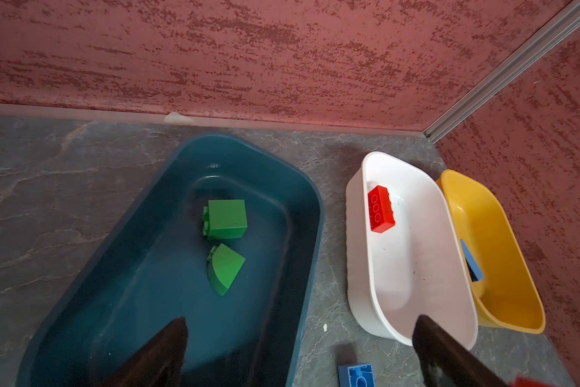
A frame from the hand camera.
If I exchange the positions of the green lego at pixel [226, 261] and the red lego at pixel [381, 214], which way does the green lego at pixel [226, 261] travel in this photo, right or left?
right

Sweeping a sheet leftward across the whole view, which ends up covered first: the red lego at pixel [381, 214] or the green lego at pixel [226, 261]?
the red lego

